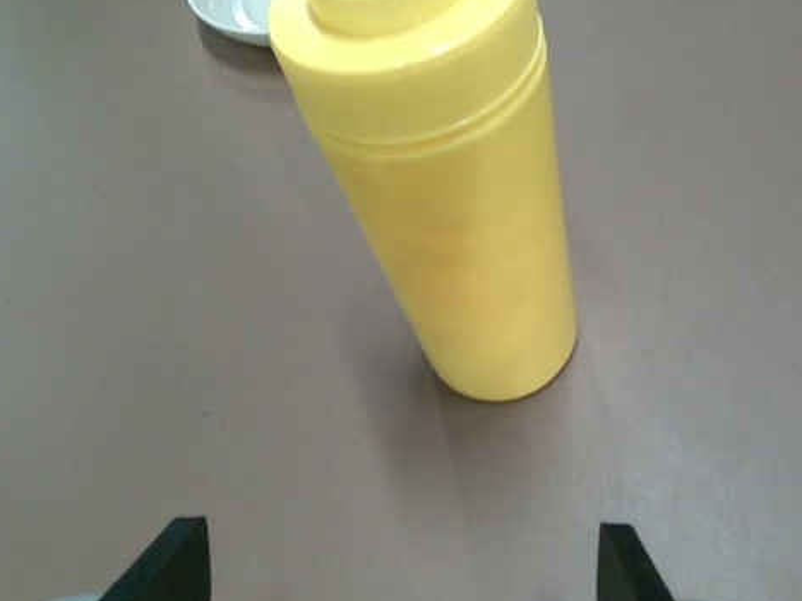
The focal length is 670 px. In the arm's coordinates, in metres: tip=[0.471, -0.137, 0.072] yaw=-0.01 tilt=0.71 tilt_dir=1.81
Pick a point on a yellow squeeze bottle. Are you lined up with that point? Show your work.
Yellow squeeze bottle: pixel (408, 36)
Going straight down, the gripper lands at: (470, 590)
Error right in the image ≈ 0.021 m (measured in the arm's xy plane; from this camera angle, the point appears left of the landing spot)
Error up in the image ≈ 0.075 m
Image right, in the arm's axes = (cos(yaw), sin(yaw)) = (cos(-0.01), sin(-0.01)) = (1.000, -0.010)
Image up, in the arm's axes = (-sin(yaw), cos(yaw)) = (0.010, 1.000)
Move = error right · image right + error up · image up = 0.021 · (1.000, -0.010) + 0.075 · (0.010, 1.000) = (0.022, 0.075) m
New position = tip + move = (0.471, -0.137) + (0.022, 0.075) = (0.493, -0.062) m
Length of the move = √(0.022² + 0.075²) = 0.078 m
Lined up (within 0.02 m)? 0.078 ≥ 0.02, so no
